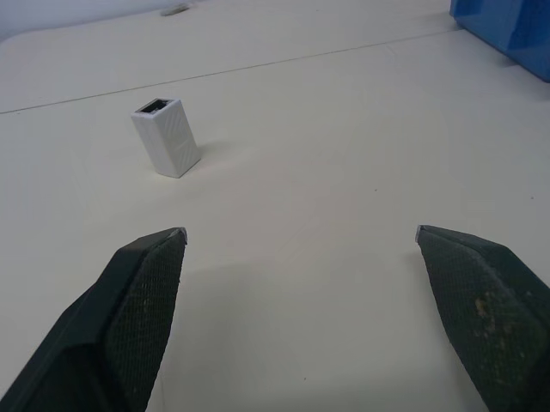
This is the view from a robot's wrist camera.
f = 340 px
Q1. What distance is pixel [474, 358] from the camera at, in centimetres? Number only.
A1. 7.1

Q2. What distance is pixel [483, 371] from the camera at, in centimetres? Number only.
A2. 6.8

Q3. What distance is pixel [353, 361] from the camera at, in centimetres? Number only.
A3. 9.2

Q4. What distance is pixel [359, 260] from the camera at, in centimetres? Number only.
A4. 11.4

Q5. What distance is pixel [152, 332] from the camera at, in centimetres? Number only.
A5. 7.4

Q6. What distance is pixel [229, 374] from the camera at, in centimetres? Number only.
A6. 9.1

